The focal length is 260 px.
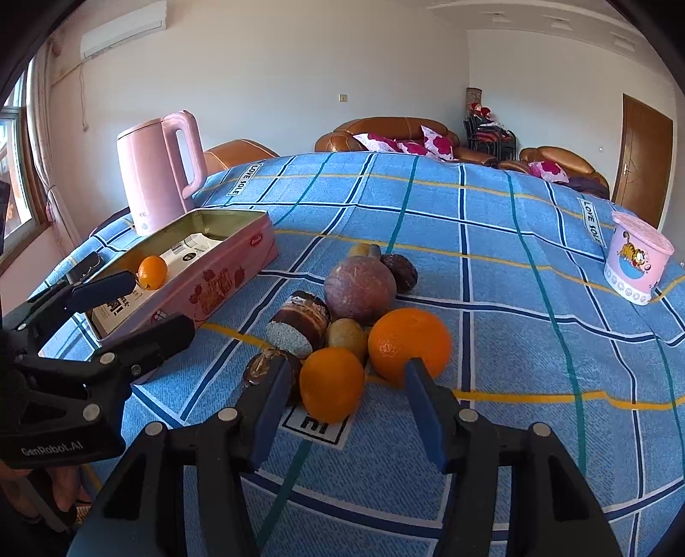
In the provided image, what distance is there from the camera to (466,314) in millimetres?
182

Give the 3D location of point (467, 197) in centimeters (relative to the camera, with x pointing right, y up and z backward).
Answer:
(17.2, 13.7, -32.5)

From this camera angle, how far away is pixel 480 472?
48 mm

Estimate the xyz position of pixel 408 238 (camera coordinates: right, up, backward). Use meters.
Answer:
(0.068, 0.061, -0.275)

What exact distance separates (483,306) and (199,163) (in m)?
0.475

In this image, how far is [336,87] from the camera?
2085 mm

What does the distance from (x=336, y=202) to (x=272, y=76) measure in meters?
2.392

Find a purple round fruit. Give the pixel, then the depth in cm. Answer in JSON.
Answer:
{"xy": [360, 291], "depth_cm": 15.5}

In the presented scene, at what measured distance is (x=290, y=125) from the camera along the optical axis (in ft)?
6.868

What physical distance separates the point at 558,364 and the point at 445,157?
295.8 centimetres

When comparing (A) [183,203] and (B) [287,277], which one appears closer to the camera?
(B) [287,277]

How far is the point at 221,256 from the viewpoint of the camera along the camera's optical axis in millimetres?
200

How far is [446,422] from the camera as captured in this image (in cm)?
7.1

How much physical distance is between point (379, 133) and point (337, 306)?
276.2 centimetres

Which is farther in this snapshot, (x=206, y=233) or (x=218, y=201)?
(x=218, y=201)

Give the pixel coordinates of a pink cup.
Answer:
(638, 266)

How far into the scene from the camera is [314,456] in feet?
0.370

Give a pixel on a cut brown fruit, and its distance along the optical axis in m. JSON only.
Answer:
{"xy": [300, 326], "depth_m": 0.147}

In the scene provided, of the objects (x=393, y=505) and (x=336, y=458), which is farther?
(x=336, y=458)

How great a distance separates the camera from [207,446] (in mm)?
56
